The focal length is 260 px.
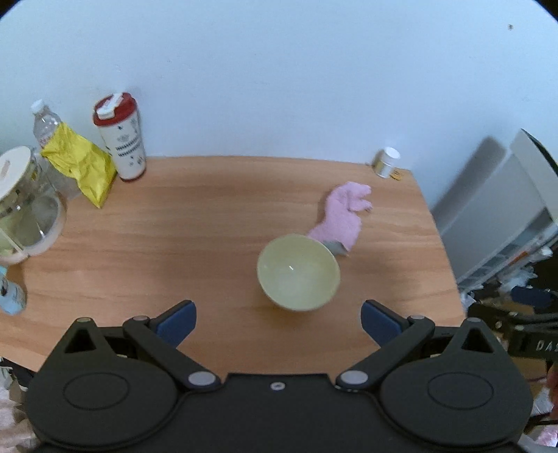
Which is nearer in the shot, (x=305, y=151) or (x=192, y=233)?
(x=192, y=233)

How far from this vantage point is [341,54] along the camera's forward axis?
0.362m

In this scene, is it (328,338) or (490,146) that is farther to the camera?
(490,146)

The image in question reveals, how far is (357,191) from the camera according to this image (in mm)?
506

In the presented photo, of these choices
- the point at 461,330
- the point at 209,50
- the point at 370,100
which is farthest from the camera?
the point at 370,100

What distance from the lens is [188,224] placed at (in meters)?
0.442

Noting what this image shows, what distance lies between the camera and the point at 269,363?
13.51 inches

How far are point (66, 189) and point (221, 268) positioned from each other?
1.258 feet

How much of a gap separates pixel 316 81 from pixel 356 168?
24.3cm

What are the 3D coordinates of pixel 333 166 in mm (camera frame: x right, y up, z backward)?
(111, 164, -578)

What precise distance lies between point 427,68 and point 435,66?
0.019 metres

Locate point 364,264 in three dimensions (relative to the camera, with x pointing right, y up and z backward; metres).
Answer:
(0.142, -0.048, -0.454)

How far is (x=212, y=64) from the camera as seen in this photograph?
36.0 cm

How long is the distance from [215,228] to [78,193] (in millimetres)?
331

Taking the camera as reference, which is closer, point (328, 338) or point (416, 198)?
point (328, 338)

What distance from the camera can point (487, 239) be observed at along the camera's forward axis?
0.509m

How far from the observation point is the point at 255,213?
1.562 ft

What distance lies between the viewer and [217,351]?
13.43 inches

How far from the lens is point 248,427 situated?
0.138 ft

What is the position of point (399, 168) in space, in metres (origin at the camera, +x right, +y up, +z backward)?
(0.299, 0.182, -0.623)

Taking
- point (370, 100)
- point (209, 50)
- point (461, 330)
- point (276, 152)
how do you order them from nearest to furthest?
point (461, 330) → point (209, 50) → point (370, 100) → point (276, 152)

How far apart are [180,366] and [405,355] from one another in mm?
66

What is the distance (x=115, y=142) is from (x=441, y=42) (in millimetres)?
634
